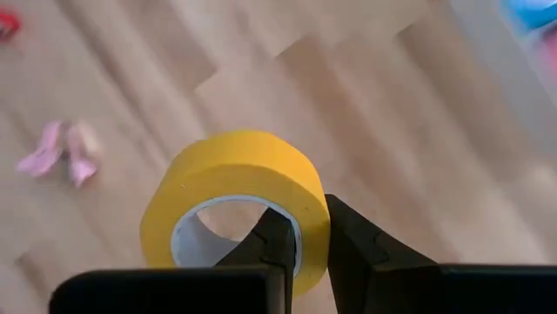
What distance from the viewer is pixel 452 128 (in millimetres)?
236

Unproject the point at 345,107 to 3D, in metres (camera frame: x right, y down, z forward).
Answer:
(0.054, -0.043, 0.241)

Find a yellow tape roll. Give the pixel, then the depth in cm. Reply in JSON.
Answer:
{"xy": [236, 196], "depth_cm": 7.8}

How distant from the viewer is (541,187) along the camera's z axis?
0.234m

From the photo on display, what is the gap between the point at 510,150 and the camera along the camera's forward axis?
0.234m

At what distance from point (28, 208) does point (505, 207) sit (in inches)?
16.99

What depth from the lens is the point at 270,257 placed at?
61 millimetres

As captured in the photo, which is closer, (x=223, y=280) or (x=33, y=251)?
(x=223, y=280)

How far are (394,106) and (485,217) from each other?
12.3cm

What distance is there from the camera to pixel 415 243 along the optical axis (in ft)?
0.796

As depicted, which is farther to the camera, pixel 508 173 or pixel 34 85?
pixel 34 85

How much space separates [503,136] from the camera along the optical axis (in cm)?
23.4

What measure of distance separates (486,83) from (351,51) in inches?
4.56

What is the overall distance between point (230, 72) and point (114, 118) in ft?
0.375

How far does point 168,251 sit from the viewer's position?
0.086m

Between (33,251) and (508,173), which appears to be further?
(33,251)

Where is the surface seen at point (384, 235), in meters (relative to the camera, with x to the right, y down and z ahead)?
(0.026, 0.020, 0.072)

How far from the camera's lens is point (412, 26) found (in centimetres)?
23.4
